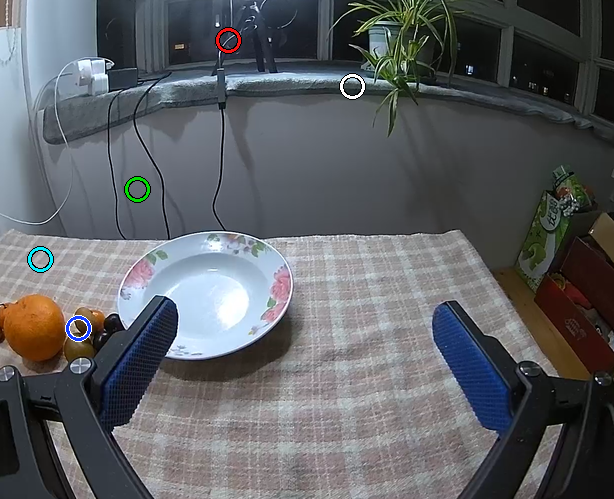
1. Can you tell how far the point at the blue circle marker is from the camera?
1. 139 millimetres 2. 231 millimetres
2
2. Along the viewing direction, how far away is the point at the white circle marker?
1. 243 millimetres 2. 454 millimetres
2
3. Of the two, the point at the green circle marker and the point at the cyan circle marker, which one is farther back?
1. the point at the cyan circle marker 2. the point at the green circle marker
2
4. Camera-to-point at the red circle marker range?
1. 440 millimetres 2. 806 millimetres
1
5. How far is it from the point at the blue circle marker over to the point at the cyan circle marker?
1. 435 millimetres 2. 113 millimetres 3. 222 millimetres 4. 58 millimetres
3
